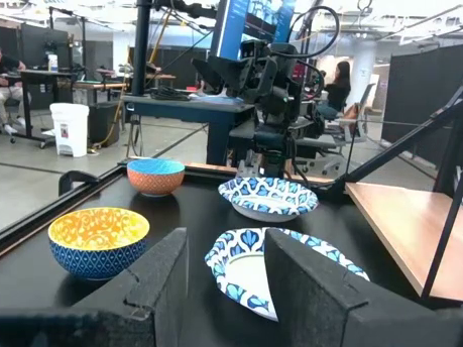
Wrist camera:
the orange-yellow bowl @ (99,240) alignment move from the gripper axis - 146mm to the left / 169mm down
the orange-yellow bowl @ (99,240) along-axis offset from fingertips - 298mm
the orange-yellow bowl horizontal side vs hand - left
